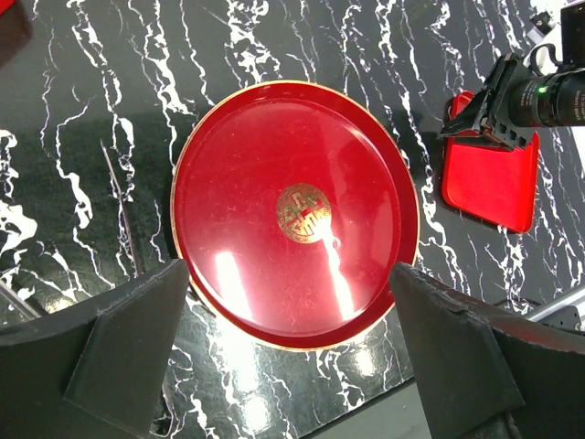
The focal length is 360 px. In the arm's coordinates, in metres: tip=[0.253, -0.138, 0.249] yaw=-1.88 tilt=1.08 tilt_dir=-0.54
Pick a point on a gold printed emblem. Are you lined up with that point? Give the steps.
Gold printed emblem: at (303, 208)
Spot straight below the gripper: (200, 275)
Gap right in the image ~ 0.115 m
Gap up in the image ~ 0.081 m
Image right, in the arm's axes = (cos(yaw), sin(yaw)) = (cos(-1.88), sin(-1.88)) = (-0.304, -0.953)
Image up, in the arm's axes = (-sin(yaw), cos(yaw)) = (0.953, -0.304)
Move = gap right * image right + gap up * image up = 0.115 * (-0.304, -0.953) + 0.081 * (0.953, -0.304) = (0.042, -0.134) m
Goal = tip + move = (0.253, -0.138) + (0.042, -0.134) = (0.295, -0.272) m
Distance to move = sqrt(0.042**2 + (-0.134)**2) = 0.140 m
Lined up (within 0.02 m)? 0.140 >= 0.02, so no
